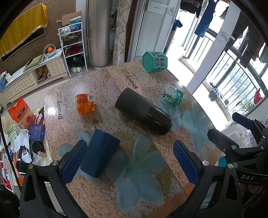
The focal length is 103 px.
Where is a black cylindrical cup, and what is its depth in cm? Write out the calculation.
Pixel: (144, 111)
Opposite edges: (119, 96), (169, 130)
Span in pixels = sqrt((169 - 119)**2 + (130 - 96)**2) = 60 px
Real span ~ 17.6 cm
Depth = focal length * real span / span in pixels = 103 * 17.6 / 60 = 30.2 cm
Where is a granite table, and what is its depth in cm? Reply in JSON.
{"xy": [107, 84], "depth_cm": 40.7}
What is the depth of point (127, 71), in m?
0.466
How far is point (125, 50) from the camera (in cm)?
144.1
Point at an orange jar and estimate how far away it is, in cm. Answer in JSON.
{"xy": [84, 104], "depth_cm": 28.2}
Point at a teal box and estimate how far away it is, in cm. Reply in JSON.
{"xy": [155, 62], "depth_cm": 41.2}
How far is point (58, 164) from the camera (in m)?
0.062
